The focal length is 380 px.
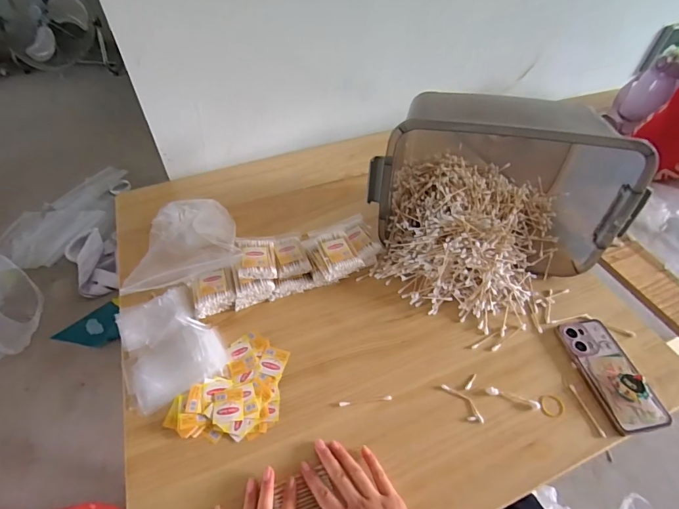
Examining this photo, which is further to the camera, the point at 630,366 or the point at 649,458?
the point at 649,458

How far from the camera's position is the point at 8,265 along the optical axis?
1.172m

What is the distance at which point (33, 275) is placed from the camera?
1.315m

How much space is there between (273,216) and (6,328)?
92.9 cm

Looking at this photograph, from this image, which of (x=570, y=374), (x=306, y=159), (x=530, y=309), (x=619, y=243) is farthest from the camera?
(x=306, y=159)

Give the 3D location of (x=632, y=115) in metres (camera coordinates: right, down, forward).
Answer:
(0.819, -0.388, 1.051)

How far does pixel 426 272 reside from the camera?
0.635 meters

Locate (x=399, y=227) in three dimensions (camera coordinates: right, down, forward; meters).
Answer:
(0.108, -0.049, 0.675)

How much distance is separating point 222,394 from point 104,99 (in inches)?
86.13

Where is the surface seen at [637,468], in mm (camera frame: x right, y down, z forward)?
(767, 553, 970)

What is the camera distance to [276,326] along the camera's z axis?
601mm

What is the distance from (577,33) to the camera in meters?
1.132

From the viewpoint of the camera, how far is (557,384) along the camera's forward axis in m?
0.540

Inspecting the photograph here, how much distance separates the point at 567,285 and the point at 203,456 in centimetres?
63.1

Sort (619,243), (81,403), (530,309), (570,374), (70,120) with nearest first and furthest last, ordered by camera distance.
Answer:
(570,374) < (530,309) < (619,243) < (81,403) < (70,120)

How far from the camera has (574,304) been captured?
2.123ft

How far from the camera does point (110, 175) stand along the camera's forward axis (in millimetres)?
1674

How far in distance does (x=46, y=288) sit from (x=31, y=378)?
1.050ft

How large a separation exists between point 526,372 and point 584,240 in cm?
29.4

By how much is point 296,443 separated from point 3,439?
0.936 m

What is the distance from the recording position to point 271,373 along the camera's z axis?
0.549 meters

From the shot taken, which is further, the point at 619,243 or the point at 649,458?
the point at 649,458

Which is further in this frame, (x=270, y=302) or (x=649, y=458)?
(x=649, y=458)
